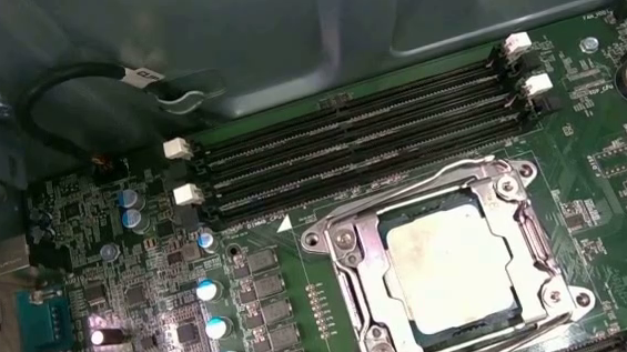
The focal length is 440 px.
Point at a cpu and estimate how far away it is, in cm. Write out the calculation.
Location: (456, 270)
Endpoints: (431, 213), (473, 321)
Span in pixels = √((473 − 431)² + (321 − 213)²) = 116 px
Real span ≈ 4.3 cm
Depth = focal length × real span / span in pixels = 440 × 4.3 / 116 = 16.3 cm
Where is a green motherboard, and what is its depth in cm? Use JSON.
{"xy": [626, 211], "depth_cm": 18.0}
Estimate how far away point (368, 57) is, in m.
0.186
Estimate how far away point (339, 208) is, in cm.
18.2
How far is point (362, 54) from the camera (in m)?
0.183
